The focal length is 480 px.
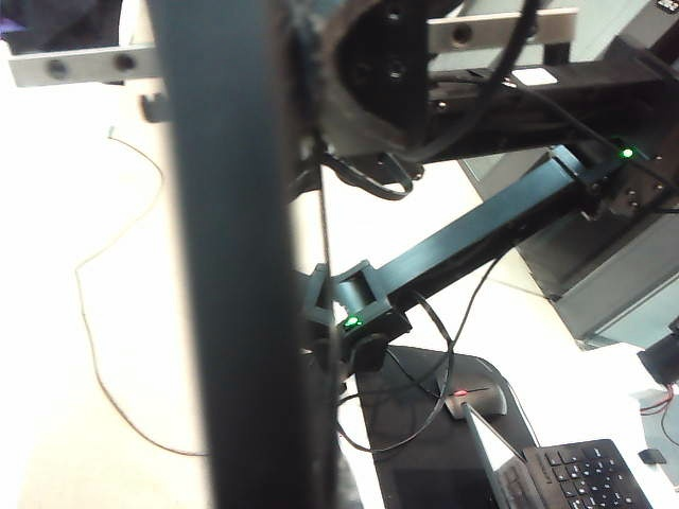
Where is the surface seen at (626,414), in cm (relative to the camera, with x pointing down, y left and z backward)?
(22.6, -39.7, -69.1)

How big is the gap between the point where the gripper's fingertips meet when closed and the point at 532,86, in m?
0.321

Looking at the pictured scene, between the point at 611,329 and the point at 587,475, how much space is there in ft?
9.919

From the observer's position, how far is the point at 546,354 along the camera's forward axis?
2.787 meters

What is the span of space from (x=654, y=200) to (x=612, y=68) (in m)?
0.112

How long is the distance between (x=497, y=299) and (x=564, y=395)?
226.1 centimetres

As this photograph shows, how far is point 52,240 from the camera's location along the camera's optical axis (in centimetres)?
45.9

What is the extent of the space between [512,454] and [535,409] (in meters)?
0.188

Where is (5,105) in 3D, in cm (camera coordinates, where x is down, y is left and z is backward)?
(-16.9, 38.4, -54.0)

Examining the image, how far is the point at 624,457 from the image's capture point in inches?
25.42

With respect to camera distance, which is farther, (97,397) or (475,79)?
(97,397)

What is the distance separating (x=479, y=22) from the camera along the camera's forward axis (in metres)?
0.163

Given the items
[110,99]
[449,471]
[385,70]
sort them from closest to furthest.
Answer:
[385,70]
[449,471]
[110,99]

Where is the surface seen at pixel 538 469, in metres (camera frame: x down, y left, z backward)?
(0.260, -0.231, -0.588)

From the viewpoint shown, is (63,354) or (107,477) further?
(63,354)

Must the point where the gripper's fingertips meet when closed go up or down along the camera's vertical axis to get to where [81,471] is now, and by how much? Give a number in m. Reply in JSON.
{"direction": "down", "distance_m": 0.112}

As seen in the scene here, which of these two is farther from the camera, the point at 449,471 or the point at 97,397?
the point at 449,471

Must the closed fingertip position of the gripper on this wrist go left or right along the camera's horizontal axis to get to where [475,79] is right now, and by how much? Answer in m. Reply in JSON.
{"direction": "right", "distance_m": 0.093}

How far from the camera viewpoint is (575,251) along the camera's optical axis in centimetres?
342.7

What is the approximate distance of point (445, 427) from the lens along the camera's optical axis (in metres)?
0.574

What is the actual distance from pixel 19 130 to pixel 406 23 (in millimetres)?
551

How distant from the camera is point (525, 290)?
330.4cm

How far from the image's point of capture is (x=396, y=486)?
48.0cm

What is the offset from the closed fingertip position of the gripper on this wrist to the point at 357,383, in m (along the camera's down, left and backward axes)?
(0.108, -0.019, -0.455)

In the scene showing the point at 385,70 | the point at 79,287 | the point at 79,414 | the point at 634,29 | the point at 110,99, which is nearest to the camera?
the point at 385,70

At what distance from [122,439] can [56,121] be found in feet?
1.319

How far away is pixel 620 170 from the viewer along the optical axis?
40.1 centimetres
